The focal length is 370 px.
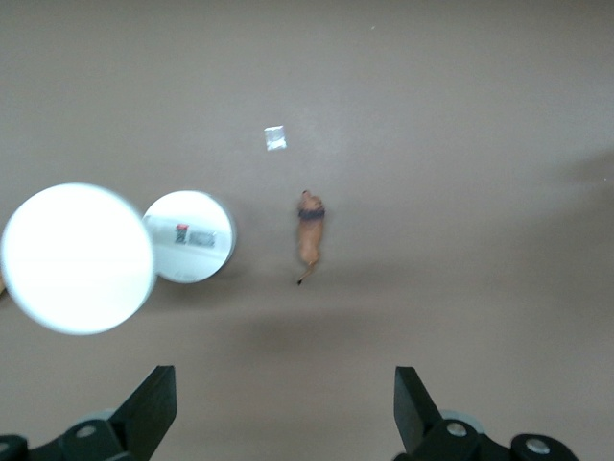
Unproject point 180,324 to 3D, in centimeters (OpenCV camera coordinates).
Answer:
(-18.1, 12.5, 52.0)

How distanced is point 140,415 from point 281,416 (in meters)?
0.465

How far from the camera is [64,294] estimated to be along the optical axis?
29.1 centimetres

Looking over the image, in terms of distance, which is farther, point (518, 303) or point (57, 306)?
point (518, 303)

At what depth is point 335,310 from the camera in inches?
20.61

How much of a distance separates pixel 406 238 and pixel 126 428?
449 millimetres

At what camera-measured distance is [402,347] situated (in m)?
0.531

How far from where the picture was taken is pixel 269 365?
0.528 metres

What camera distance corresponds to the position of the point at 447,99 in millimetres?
499

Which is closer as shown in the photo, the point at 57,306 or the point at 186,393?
the point at 57,306

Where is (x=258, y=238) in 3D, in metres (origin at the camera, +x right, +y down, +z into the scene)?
(-0.071, 0.005, 0.511)

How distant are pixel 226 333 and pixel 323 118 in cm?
32.5

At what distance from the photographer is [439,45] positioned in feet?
1.613

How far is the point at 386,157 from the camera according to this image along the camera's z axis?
50.5 cm

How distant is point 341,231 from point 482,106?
0.840 ft

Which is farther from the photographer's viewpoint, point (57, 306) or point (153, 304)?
point (153, 304)

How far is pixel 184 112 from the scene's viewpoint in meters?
0.492

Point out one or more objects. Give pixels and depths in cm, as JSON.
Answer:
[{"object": "lion statue", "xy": [309, 236], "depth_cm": 46.9}]
